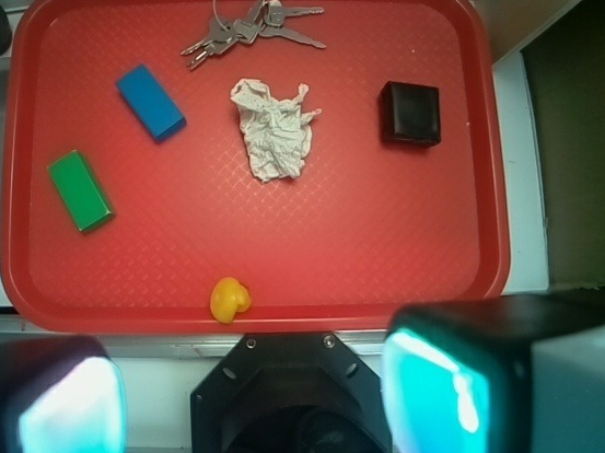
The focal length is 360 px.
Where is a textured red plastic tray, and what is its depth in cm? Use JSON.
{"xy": [252, 258], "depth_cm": 28.6}
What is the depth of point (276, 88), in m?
0.296
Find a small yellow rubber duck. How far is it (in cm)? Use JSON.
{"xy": [230, 299], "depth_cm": 26.1}
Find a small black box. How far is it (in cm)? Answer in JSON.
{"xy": [410, 114], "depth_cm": 27.3}
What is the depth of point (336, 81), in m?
0.299
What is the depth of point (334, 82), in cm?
29.8
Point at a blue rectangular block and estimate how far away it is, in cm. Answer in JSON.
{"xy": [152, 103], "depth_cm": 28.1}
